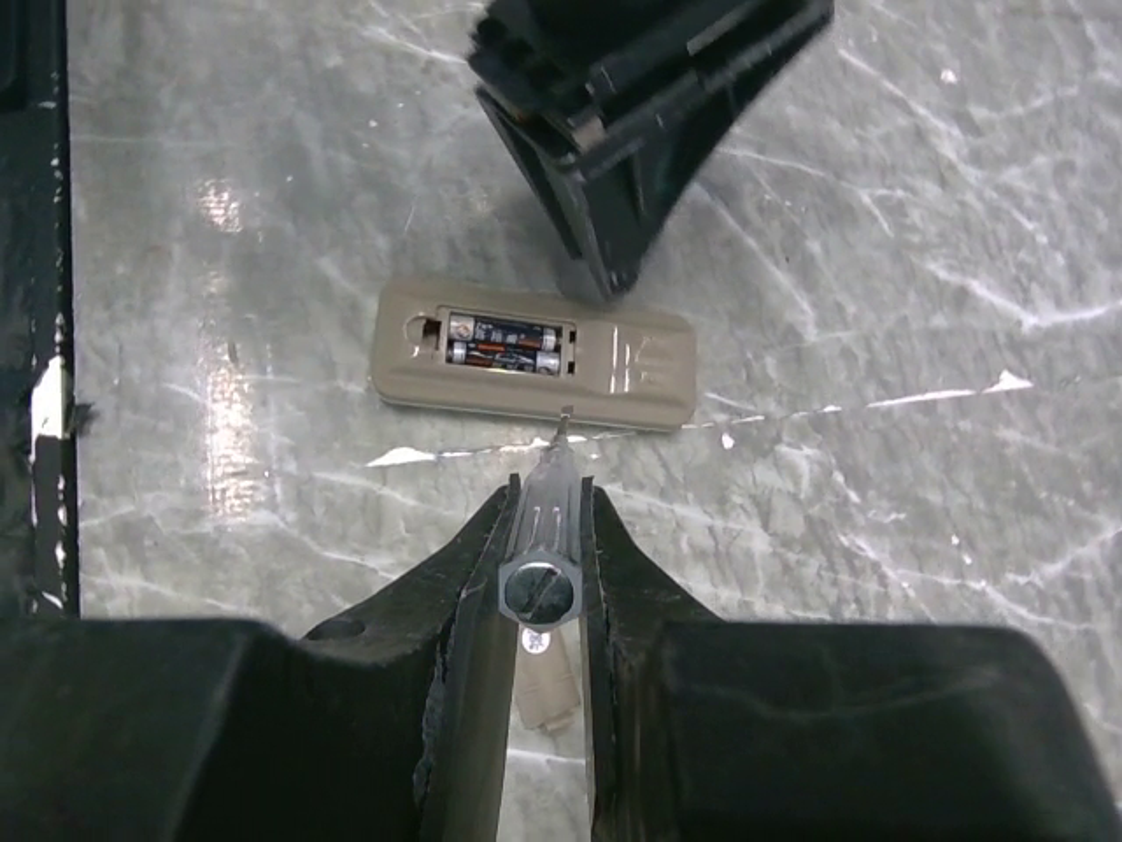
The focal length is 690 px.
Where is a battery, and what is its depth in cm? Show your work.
Position in the image: (465, 328)
Edges: (450, 326), (558, 338)
Size in the image = sqrt((558 - 450)**2 + (338 - 326)**2) = 109 px
True size ~ 4.3 cm
Distance = focal length * true size / size in the image = 690 * 4.3 / 109 = 27.2 cm
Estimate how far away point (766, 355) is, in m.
0.32
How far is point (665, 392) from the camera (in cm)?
28.5
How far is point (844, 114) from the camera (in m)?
0.36
